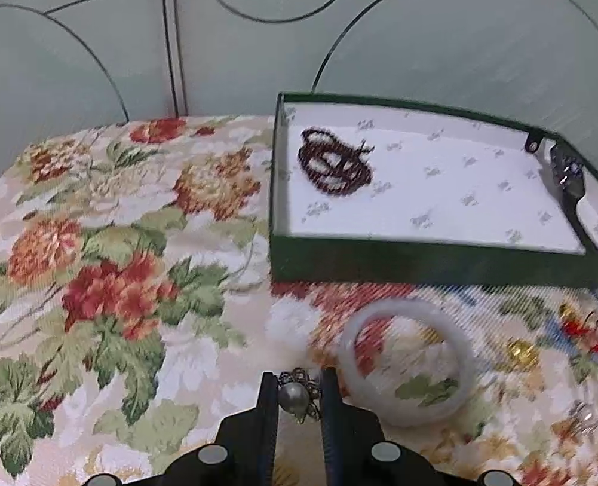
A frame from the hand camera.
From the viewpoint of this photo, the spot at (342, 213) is 0.247 metres away.
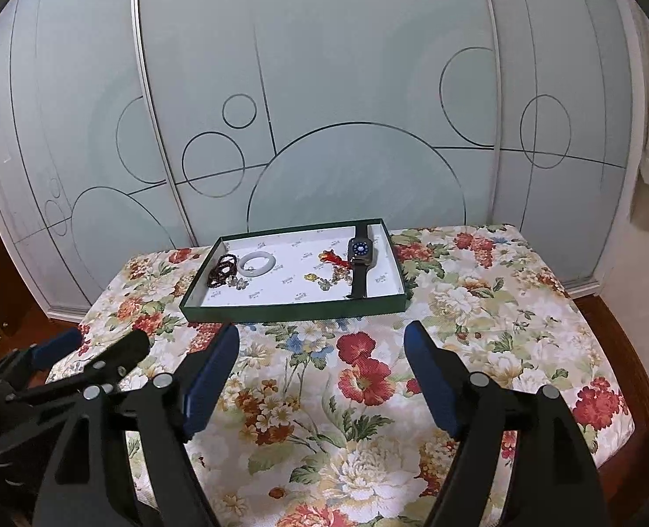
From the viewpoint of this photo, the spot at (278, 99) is 0.425 metres away.
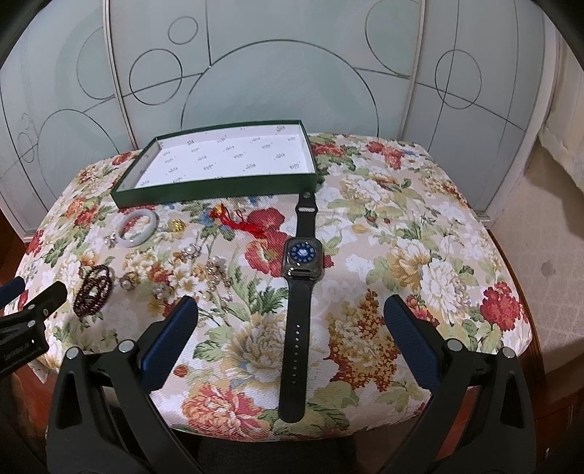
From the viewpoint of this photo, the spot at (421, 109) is 0.467 metres away.
